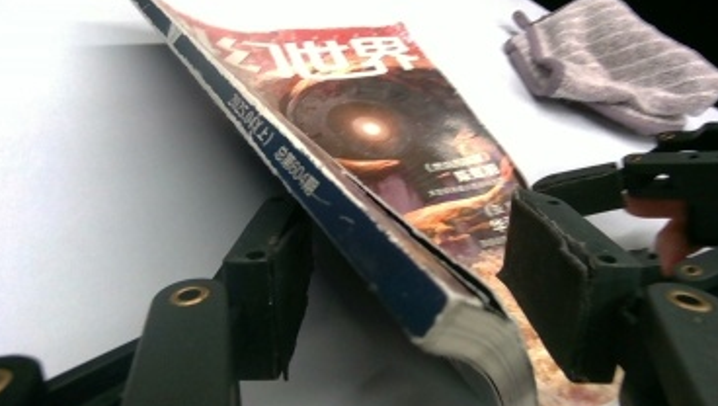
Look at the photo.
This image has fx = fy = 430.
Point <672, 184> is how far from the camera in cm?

about 18.5 cm

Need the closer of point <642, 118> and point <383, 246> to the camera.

point <383, 246>

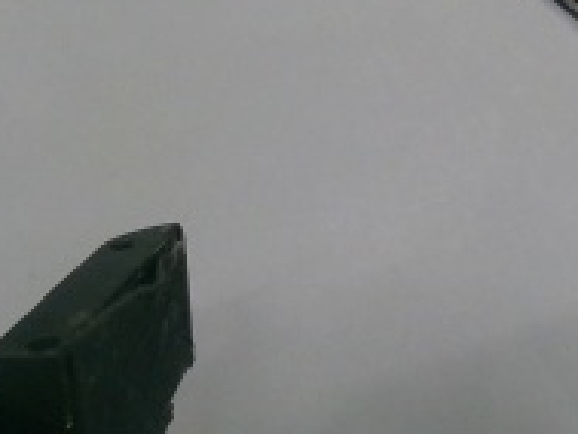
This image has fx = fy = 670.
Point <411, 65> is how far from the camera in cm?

about 19.5 cm

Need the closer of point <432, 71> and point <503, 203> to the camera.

point <503, 203>

